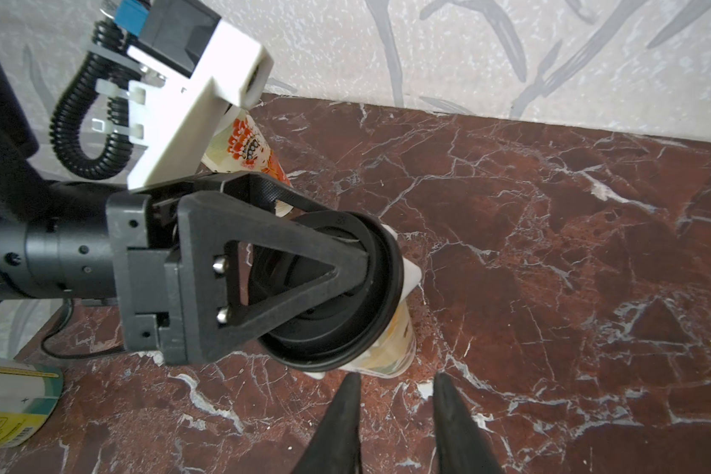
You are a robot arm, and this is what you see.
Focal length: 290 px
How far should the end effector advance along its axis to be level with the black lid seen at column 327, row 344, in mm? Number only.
39
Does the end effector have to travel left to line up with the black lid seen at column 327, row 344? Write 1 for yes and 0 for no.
1
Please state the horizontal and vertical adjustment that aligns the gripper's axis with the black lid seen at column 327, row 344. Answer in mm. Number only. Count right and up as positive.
(-34, -26)
